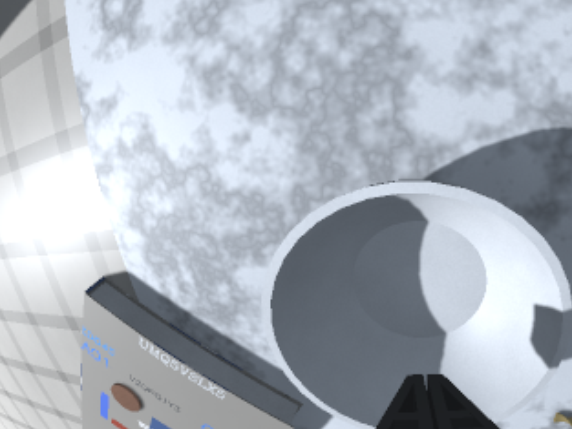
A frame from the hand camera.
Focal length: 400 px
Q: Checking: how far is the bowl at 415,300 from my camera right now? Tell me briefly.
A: Its depth is about 13.8 cm.
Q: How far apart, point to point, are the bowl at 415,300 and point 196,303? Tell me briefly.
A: Roughly 9.8 cm.
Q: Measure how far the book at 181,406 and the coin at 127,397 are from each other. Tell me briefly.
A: roughly 3.9 cm
